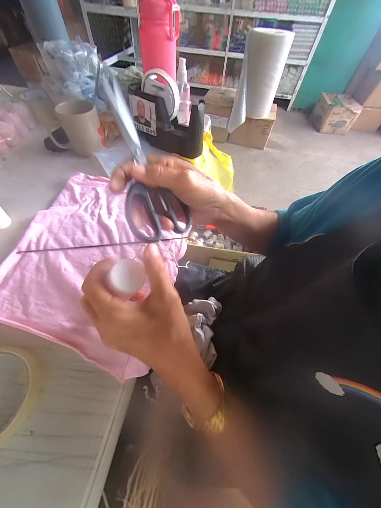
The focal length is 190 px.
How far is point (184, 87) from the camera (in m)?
0.47
